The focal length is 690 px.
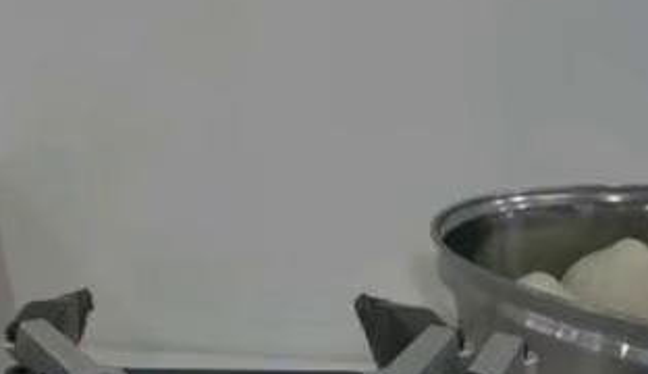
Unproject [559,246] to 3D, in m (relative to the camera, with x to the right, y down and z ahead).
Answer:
(0.152, 0.038, 0.491)

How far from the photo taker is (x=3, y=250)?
28.84 inches

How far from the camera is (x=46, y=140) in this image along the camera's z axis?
70.9 centimetres

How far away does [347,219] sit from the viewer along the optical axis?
0.72 metres

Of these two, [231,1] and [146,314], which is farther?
[146,314]

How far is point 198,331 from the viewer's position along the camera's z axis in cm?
74.5

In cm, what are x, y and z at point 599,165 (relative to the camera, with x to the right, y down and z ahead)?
(25.4, -2.2, 69.9)

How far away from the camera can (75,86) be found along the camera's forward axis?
27.46 inches

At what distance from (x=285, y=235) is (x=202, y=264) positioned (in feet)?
0.31

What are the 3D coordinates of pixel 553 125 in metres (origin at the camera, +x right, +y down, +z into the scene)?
(0.213, -0.060, 0.693)

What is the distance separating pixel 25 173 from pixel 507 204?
0.51m

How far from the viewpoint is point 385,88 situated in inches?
27.26

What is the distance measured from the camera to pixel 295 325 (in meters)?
0.74

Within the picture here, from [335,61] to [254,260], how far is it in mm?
223

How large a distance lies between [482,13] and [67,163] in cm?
45.2

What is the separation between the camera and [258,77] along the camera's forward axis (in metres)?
0.69

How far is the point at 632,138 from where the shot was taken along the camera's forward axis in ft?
2.27

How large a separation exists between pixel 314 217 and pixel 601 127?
28.2cm

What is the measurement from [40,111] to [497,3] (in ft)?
1.57
